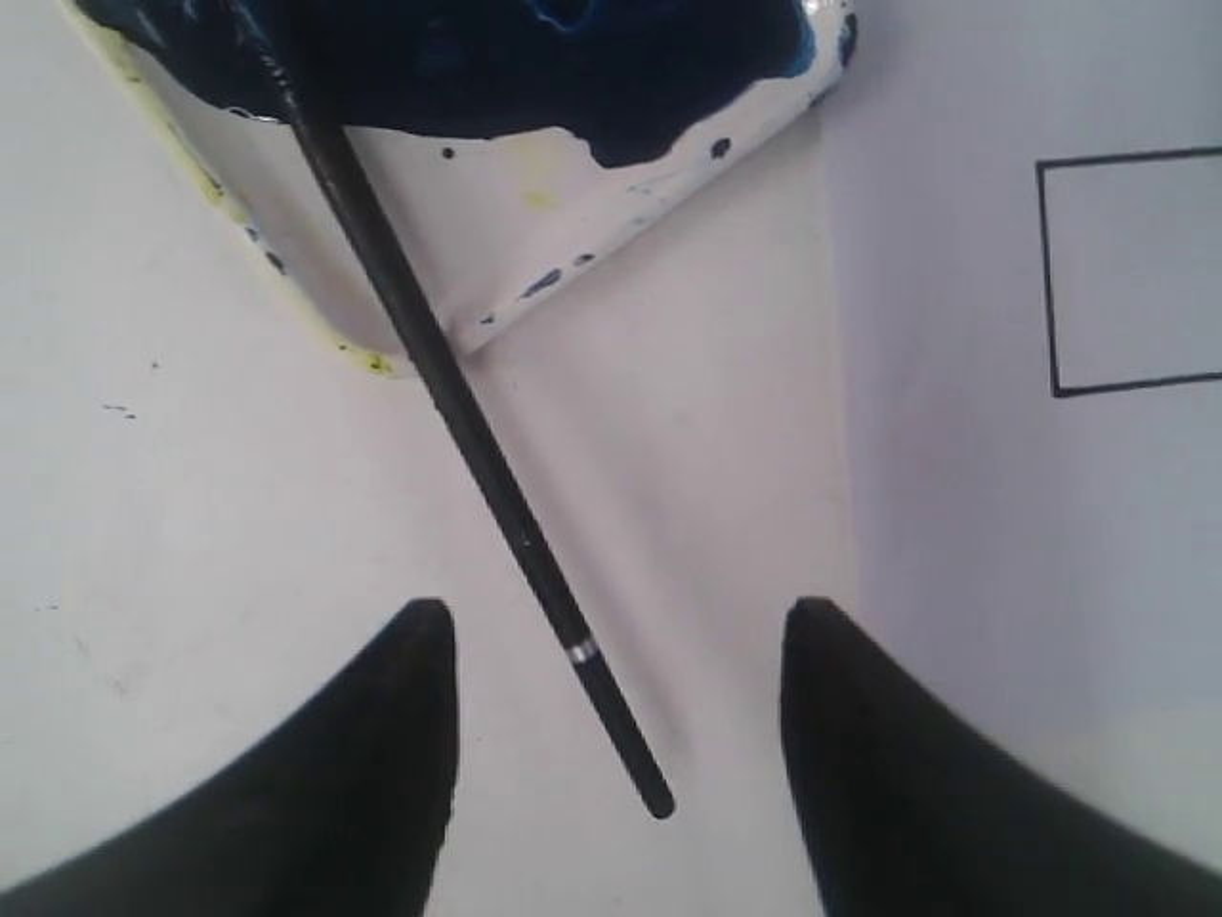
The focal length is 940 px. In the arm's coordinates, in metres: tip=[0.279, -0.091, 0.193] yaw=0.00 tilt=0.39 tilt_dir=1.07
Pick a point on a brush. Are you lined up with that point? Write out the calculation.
Brush: pixel (273, 27)
Where the gripper would land: (511, 512)
Offset right in the picture ≈ -0.067 m
Offset up in the picture ≈ 0.141 m
Picture right, in the arm's axes = (cos(yaw), sin(yaw)) = (cos(0.00), sin(0.00)) = (1.000, 0.000)
Picture up, in the arm's axes = (-sin(yaw), cos(yaw)) = (0.000, 1.000)
Move = offset right × picture right + offset up × picture up = -0.067 × (1.000, 0.000) + 0.141 × (0.000, 1.000) = (-0.067, 0.141) m
New position = tip + move = (0.279, -0.091) + (-0.067, 0.141) = (0.212, 0.050) m
Distance to move = √((-0.067)² + 0.141²) = 0.156 m
Lined up (within 0.02 m)? 0.156 ≥ 0.02, so no
